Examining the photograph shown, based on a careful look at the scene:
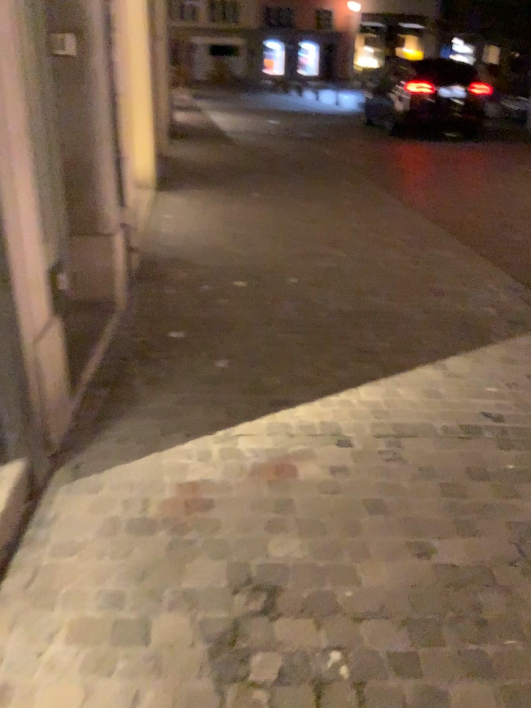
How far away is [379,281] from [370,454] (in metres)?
2.25

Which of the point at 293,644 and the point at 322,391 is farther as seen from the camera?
the point at 322,391

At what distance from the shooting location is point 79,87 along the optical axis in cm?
318

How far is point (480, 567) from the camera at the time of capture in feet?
6.25

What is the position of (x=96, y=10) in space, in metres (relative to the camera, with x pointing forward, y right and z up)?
(3.09, -0.82, 1.68)

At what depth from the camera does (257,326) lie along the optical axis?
11.8ft

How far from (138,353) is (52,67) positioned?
4.90ft

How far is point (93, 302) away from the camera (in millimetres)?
3590

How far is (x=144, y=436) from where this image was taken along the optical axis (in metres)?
2.49

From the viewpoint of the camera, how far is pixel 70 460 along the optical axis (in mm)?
2318

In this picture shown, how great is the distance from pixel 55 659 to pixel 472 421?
6.09ft

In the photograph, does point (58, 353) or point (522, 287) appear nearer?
point (58, 353)

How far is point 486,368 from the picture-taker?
321cm

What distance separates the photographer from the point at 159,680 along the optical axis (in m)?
1.50

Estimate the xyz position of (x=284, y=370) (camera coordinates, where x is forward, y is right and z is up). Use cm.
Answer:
(308, 9, -8)

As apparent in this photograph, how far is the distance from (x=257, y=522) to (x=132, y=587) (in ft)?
1.49

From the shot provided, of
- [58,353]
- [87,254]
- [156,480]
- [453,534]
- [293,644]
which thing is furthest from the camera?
[87,254]

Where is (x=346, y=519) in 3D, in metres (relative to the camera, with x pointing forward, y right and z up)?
(2.08, 0.26, -0.54)

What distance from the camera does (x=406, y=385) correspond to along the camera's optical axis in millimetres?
2985

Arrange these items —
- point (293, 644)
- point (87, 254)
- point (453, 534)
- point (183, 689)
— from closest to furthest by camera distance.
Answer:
1. point (183, 689)
2. point (293, 644)
3. point (453, 534)
4. point (87, 254)

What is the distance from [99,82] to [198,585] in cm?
256

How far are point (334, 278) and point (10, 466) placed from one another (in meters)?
2.92

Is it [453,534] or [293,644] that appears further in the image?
[453,534]
